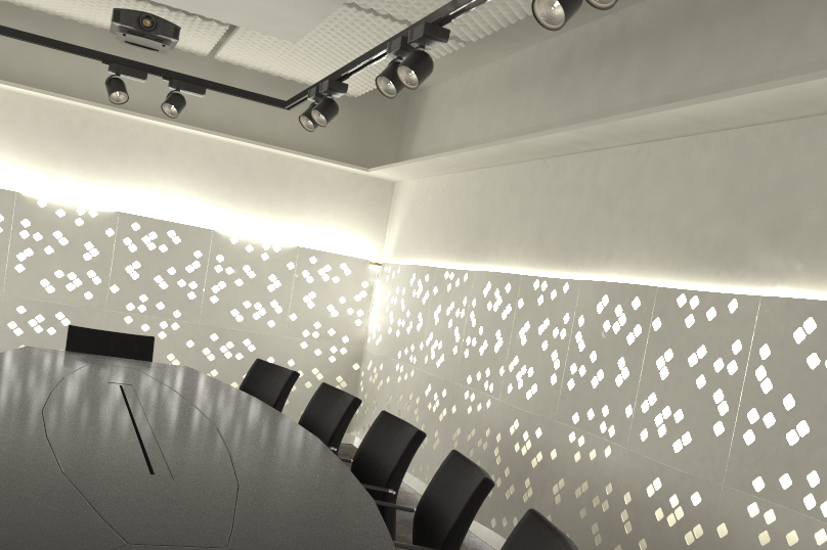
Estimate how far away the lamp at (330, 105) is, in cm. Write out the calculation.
Edge pixels: (338, 79), (318, 126)
True size ≈ 22.9 cm
Size in the image = √((338 − 318)² + (126 − 79)²) = 51 px
Focal length ≈ 910 px
Depth = focal length × true size ÷ size in the image = 910 × 22.9 ÷ 51 = 408.6 cm
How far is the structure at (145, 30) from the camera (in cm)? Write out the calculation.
Edge pixels: (111, 20), (178, 39)
True size ≈ 37.0 cm
Size in the image = √((178 − 111)² + (39 − 20)²) = 70 px
Depth = focal length × true size ÷ size in the image = 910 × 37.0 ÷ 70 = 481.0 cm
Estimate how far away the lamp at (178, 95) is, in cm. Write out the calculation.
Edge pixels: (183, 81), (171, 118)
True size ≈ 20.1 cm
Size in the image = √((183 − 171)² + (118 − 81)²) = 39 px
Depth = focal length × true size ÷ size in the image = 910 × 20.1 ÷ 39 = 469.0 cm
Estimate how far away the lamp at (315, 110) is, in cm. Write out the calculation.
Edge pixels: (328, 95), (308, 131)
True size ≈ 19.1 cm
Size in the image = √((328 − 308)² + (131 − 95)²) = 41 px
Depth = focal length × true size ÷ size in the image = 910 × 19.1 ÷ 41 = 423.9 cm
